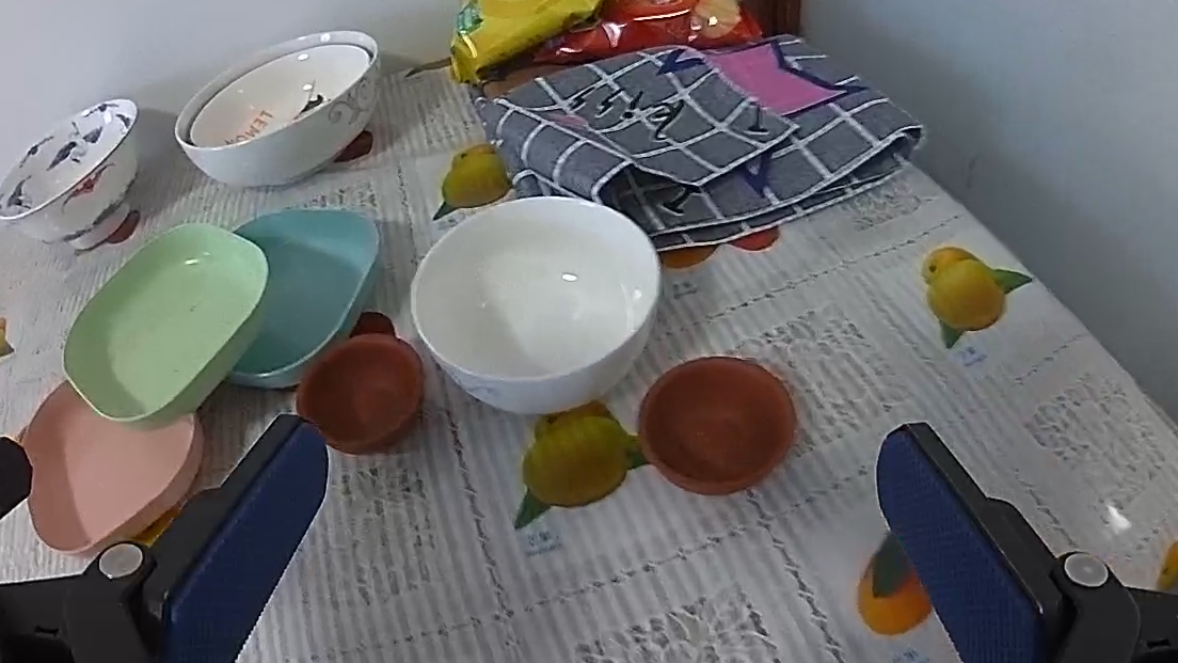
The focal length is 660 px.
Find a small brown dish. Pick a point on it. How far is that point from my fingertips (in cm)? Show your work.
Where the fingertips would meet: pixel (607, 419), depth ≈ 12.9 cm
Small brown dish: pixel (715, 423), depth ≈ 30.4 cm
Ahead = object depth - fingertip depth = 30.4 - 12.9 = 17.5 cm
Right of the fingertips ≈ 5.3 cm
Down from the fingertips ≈ 5.2 cm
Distance = √(ahead² + right² + down²) = √(17.5² + 5.3² + 5.2²) = 19.0 cm
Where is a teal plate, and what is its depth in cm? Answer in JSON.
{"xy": [318, 254], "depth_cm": 42.7}
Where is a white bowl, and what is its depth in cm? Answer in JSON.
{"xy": [531, 302], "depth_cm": 36.1}
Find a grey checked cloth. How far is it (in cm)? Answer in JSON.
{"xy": [697, 143], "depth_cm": 44.2}
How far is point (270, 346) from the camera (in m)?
0.370
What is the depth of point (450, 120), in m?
0.555
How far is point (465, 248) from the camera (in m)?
0.351
